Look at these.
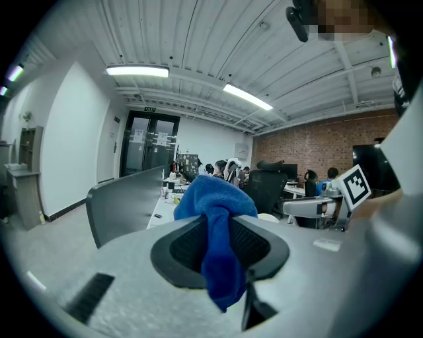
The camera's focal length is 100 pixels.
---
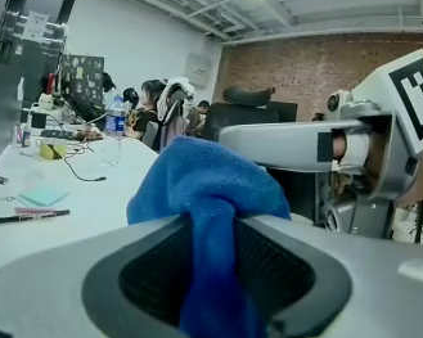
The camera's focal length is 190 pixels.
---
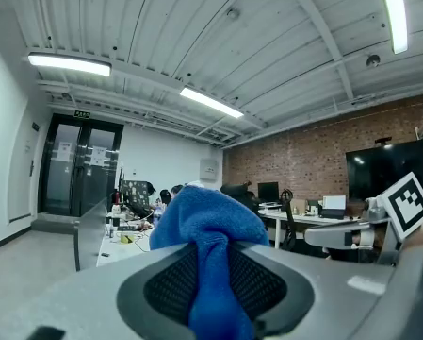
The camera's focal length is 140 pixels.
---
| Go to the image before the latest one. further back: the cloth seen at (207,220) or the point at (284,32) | point at (284,32) |
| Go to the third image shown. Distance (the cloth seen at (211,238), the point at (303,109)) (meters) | 3.62 |
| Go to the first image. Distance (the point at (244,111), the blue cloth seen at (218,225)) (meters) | 3.52 |
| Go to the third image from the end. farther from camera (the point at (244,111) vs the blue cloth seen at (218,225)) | point at (244,111) |
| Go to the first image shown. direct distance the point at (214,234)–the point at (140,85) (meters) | 3.40 |
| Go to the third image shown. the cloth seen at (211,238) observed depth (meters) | 0.09 |
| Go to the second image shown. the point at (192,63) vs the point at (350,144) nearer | point at (350,144) |
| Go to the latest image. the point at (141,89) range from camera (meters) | 2.39 |
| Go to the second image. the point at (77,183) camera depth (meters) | 0.44 |
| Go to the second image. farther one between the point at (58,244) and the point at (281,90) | point at (281,90) |
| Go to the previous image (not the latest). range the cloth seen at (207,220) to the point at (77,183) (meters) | 0.48 |
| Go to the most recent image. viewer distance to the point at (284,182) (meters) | 2.94 |
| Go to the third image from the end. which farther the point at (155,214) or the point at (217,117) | point at (217,117) |
